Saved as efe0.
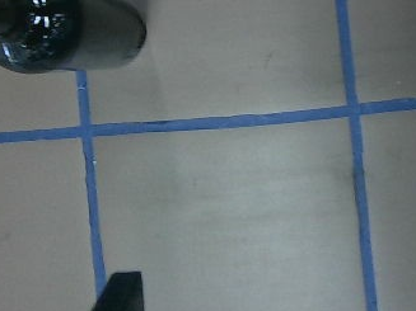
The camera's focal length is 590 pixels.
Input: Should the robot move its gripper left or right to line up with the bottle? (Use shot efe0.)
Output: left
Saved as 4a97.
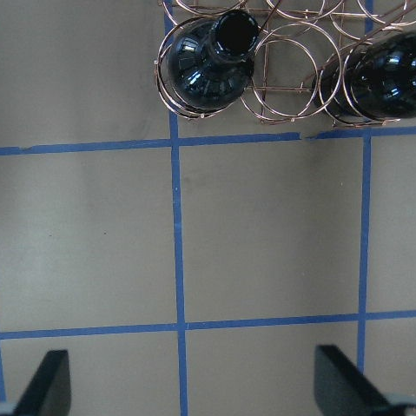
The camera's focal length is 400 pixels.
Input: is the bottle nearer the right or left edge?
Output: right
